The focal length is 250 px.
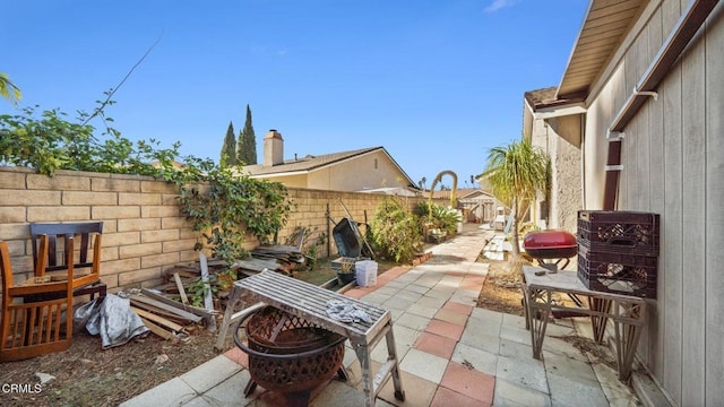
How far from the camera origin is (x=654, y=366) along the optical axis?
1.88 meters

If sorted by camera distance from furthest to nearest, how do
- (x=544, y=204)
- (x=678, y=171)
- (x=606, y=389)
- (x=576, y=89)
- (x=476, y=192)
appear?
(x=476, y=192)
(x=544, y=204)
(x=576, y=89)
(x=606, y=389)
(x=678, y=171)

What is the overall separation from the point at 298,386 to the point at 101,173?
3.50 m

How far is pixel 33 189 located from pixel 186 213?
145 cm

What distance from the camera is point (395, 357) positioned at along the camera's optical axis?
1809 mm

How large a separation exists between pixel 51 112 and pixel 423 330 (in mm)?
4779

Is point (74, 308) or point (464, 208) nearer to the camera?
point (74, 308)

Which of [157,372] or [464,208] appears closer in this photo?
[157,372]

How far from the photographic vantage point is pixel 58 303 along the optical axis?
224 centimetres

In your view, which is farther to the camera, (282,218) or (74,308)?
(282,218)

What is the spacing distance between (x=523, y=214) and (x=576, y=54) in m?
2.83

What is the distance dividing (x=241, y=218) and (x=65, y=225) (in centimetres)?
214

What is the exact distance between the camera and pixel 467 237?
1007 cm

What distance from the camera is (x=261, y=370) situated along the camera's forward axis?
1.59 metres

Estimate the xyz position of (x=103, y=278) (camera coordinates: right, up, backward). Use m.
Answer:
(-3.14, -0.91, -2.99)

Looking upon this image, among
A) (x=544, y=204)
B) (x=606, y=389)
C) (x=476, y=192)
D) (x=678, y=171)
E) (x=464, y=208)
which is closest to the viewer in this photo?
(x=678, y=171)

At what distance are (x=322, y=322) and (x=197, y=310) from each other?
2245 mm

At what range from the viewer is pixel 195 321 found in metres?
2.80

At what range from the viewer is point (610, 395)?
73.1 inches

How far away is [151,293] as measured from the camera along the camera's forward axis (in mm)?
3061

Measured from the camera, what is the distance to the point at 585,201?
13.3ft

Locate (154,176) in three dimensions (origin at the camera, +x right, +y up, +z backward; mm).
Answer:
(-2939, 376, -3494)

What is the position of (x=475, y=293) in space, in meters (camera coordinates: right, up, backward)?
(1.86, -1.47, -4.05)
